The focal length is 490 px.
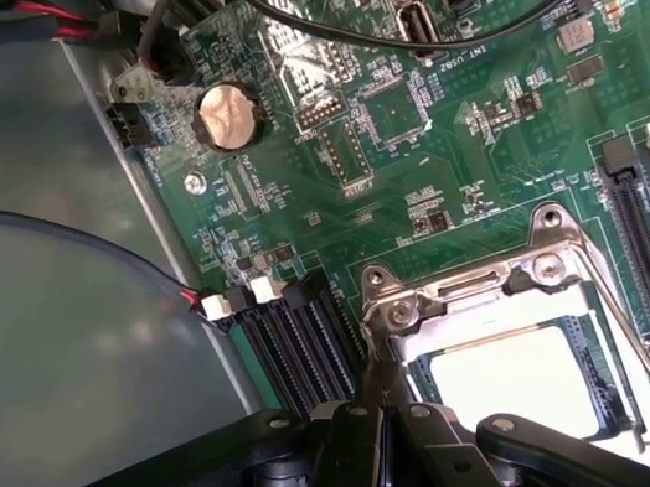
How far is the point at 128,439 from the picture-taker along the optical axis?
0.139m

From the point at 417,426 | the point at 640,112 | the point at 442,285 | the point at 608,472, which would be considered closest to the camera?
the point at 608,472

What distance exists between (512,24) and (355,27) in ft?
0.151

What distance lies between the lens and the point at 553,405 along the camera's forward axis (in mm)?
146

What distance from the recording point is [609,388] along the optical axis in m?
0.142

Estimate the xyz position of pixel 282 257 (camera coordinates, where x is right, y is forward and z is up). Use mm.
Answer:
(-15, 169, -5)

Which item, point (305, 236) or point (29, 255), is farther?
point (305, 236)

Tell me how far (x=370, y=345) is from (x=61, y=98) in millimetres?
129

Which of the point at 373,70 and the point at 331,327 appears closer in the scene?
the point at 373,70

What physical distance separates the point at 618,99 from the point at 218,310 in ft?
0.437

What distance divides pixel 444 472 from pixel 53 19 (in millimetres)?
136

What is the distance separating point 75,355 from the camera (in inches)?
5.25

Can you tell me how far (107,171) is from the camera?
166 mm

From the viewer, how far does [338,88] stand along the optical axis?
5.83 inches

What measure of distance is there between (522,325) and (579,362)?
0.020m

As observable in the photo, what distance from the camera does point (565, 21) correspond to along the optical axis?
0.124 metres

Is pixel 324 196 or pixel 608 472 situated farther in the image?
pixel 324 196

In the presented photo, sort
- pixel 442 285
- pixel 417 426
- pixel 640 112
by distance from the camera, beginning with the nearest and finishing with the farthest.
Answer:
1. pixel 417 426
2. pixel 640 112
3. pixel 442 285

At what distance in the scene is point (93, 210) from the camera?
0.156m

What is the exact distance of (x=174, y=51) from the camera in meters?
0.154

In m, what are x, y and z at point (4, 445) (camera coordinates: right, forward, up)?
(-0.072, 0.111, -0.046)

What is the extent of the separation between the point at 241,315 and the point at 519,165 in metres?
0.101

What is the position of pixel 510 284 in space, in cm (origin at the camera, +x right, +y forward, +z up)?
(5.6, 14.4, -1.2)
